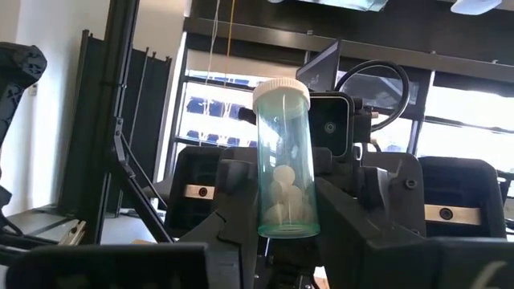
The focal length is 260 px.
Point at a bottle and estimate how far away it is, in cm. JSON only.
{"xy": [287, 217], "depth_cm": 8.9}
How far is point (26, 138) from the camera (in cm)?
224.4
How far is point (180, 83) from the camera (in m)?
3.441
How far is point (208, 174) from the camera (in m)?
0.192
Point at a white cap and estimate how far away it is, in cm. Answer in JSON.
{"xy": [277, 87], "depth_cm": 10.7}
